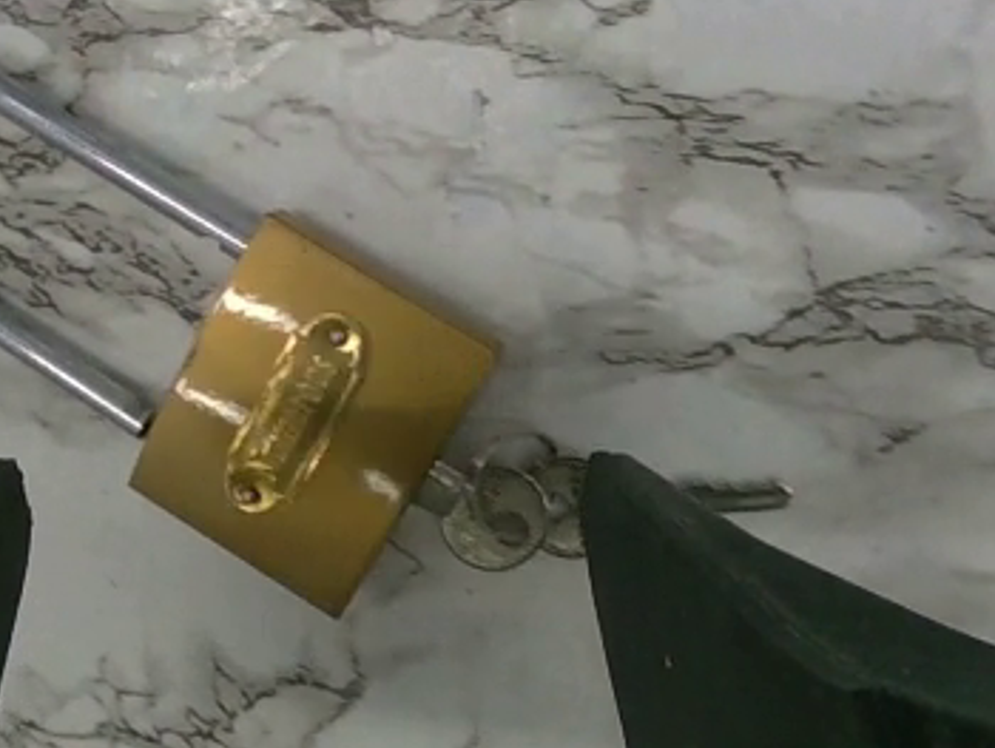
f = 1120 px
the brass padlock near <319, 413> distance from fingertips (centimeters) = 3.6
